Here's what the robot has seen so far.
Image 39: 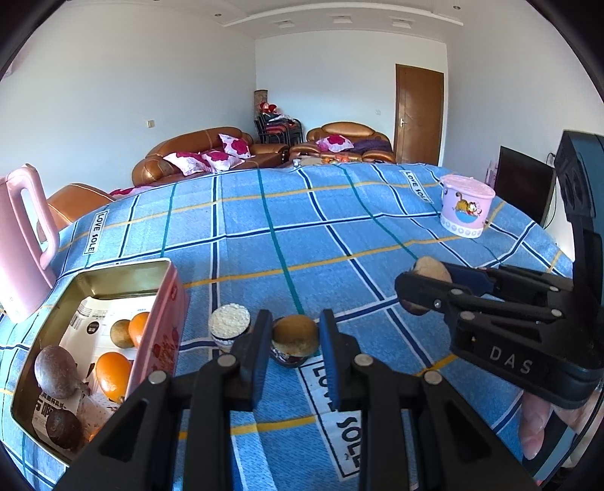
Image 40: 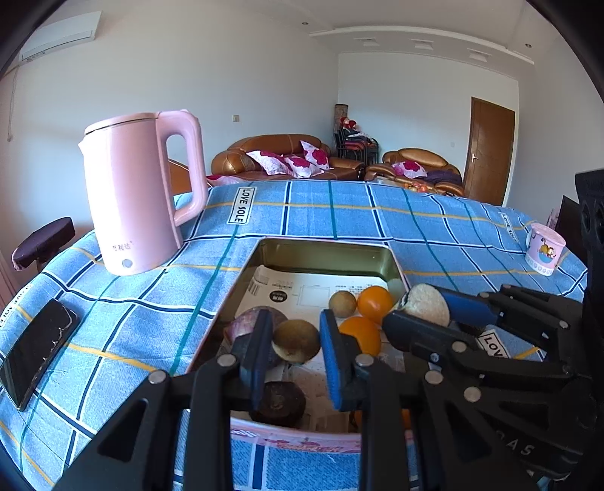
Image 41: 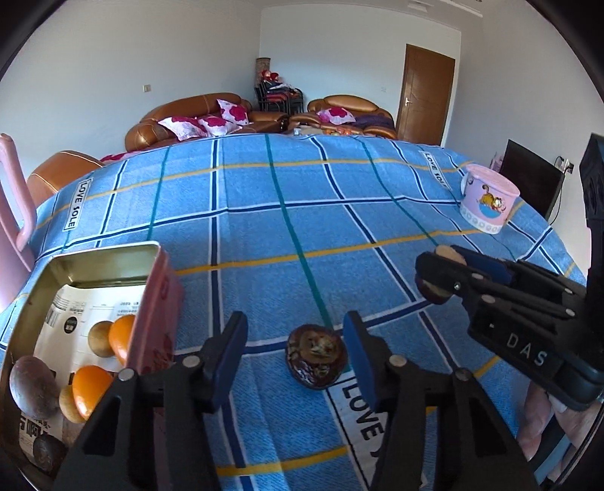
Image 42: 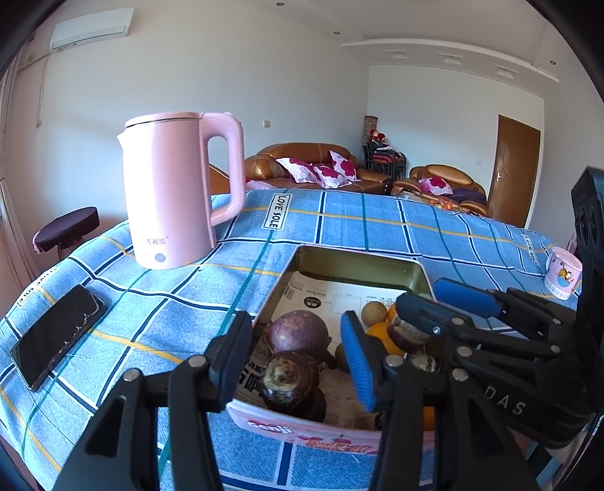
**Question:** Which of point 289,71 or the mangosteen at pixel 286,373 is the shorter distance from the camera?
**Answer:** Point 289,71 and the mangosteen at pixel 286,373 differ in depth, and the closer of them is the mangosteen at pixel 286,373.

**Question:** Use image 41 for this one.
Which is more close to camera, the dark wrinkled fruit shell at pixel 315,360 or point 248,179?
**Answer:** Of the two, the dark wrinkled fruit shell at pixel 315,360 and point 248,179, the one nearest the camera is the dark wrinkled fruit shell at pixel 315,360.

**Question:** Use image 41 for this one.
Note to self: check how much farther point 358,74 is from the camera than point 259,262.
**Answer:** How much farther point 358,74 is than point 259,262 from the camera: 264.2cm.

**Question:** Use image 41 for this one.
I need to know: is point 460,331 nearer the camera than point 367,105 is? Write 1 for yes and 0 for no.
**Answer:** 1

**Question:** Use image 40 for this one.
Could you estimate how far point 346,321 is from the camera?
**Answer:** The z-distance from the camera to point 346,321 is 17.5cm.

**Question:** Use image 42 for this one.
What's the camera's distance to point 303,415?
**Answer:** Measured from the camera, point 303,415 is 11.5cm away.

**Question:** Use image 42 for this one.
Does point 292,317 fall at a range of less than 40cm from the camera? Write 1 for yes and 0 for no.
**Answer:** 1

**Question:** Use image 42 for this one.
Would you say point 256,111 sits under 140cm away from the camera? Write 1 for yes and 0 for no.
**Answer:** 0

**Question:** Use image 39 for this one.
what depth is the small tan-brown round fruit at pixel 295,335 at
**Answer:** The z-distance from the camera to the small tan-brown round fruit at pixel 295,335 is 11.8cm.

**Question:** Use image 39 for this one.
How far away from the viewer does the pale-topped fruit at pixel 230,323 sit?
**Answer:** Looking through the camera, the pale-topped fruit at pixel 230,323 is about 15.9cm away.

